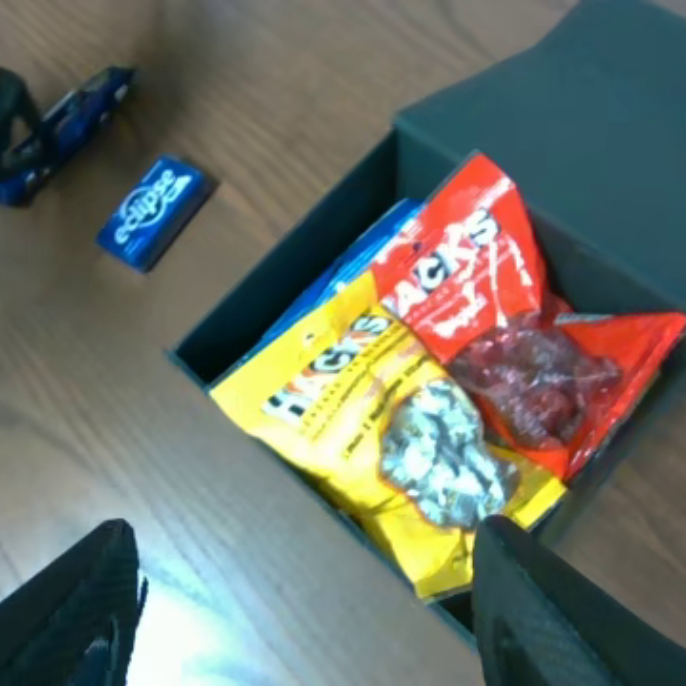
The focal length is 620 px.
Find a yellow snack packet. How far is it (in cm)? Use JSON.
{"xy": [343, 393], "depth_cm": 29.6}
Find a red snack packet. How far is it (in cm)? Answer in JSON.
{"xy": [555, 368], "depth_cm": 30.3}
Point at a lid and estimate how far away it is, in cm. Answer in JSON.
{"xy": [669, 141], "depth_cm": 40.1}
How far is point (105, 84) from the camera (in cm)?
46.3
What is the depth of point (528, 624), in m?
0.074
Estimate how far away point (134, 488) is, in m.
0.379
